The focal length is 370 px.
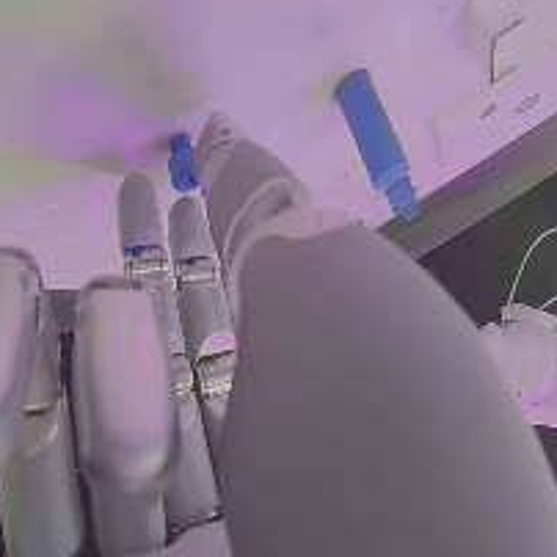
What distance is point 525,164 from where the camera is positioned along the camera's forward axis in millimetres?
452

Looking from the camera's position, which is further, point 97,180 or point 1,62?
point 97,180

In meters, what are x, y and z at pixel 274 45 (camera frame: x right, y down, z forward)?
(-0.002, -0.067, 0.124)

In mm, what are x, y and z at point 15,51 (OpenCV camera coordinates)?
(-69, -48, 78)

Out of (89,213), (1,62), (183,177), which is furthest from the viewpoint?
(89,213)

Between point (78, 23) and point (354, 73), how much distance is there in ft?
0.35

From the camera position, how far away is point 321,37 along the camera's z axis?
13.0cm

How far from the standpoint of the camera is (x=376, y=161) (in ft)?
0.45

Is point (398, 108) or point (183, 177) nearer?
point (183, 177)

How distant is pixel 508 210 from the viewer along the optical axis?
687mm

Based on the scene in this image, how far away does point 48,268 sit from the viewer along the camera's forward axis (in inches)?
7.70

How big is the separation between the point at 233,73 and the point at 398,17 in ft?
0.24

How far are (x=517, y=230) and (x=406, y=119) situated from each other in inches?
24.66

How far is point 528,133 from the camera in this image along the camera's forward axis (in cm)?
33.3

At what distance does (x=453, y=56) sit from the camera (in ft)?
0.57

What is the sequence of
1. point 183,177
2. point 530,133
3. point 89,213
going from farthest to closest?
point 530,133
point 89,213
point 183,177

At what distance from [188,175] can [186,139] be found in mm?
14

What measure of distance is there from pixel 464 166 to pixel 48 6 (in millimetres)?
365

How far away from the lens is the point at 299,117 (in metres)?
0.17

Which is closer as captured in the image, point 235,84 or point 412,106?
point 235,84

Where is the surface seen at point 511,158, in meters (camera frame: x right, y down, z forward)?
(0.285, -0.120, 0.396)

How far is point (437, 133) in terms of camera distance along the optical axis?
24.3 cm
